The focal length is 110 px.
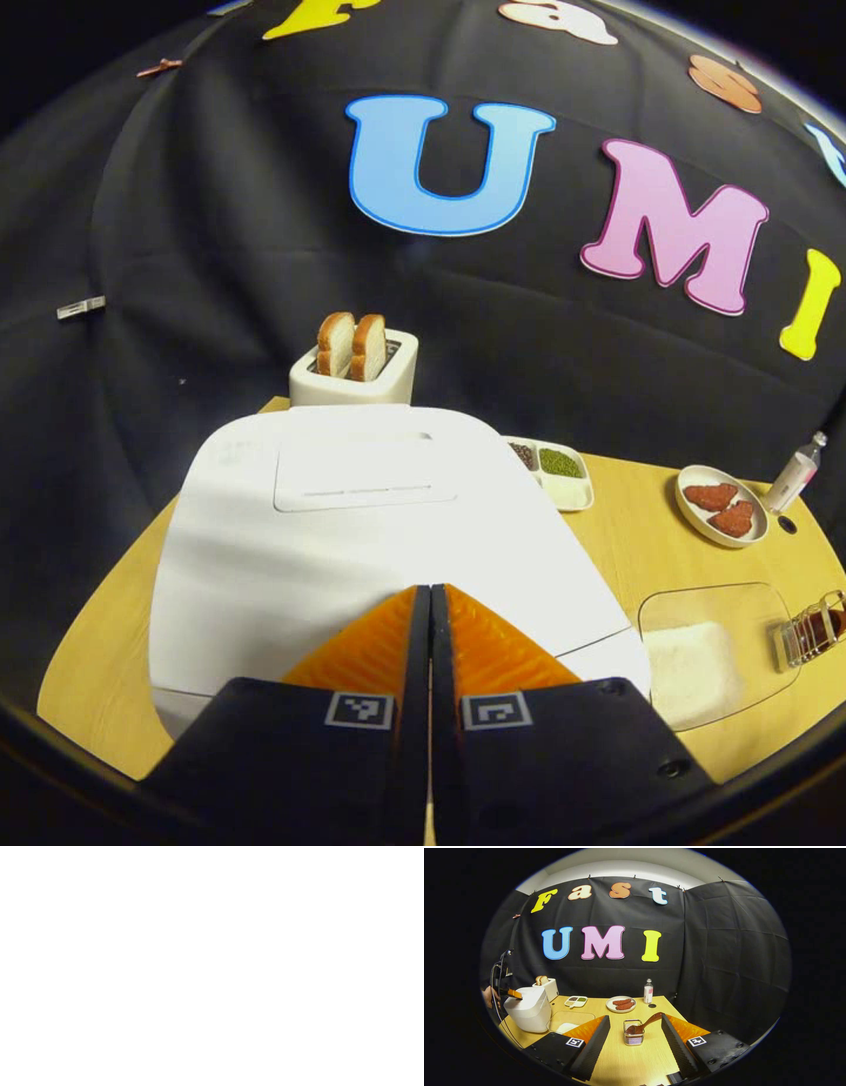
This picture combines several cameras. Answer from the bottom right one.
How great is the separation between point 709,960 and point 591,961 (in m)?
1.007

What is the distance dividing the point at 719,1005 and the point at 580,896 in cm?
162.3

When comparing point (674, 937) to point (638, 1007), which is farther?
point (674, 937)

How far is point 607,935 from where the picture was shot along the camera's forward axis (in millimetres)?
800

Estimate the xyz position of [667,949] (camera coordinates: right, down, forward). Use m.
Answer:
(0.301, -0.221, 0.959)

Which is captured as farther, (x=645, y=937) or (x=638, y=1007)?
(x=645, y=937)

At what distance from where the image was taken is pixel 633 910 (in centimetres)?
81.3

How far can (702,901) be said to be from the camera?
0.733 m

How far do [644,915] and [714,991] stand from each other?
3.200ft

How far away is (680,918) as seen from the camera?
3.137 feet

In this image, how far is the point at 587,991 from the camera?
843 mm

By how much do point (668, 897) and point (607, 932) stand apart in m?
0.828

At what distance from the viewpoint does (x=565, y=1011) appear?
0.523m

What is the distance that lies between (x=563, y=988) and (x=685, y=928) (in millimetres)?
1403

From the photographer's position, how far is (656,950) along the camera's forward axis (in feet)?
3.049

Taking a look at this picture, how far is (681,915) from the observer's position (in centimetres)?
95.7

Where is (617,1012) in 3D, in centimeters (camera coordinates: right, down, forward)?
(-11.8, 30.0, 59.7)

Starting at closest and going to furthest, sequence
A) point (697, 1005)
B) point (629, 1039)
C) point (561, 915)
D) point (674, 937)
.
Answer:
point (629, 1039)
point (561, 915)
point (697, 1005)
point (674, 937)

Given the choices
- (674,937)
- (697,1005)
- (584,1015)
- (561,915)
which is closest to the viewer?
(584,1015)

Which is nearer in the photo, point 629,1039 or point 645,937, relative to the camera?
point 629,1039

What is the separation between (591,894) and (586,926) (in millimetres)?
392

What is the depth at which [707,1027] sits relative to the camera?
67.3 cm

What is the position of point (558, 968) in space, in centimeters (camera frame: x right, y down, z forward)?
(-66.5, -1.3, 73.5)
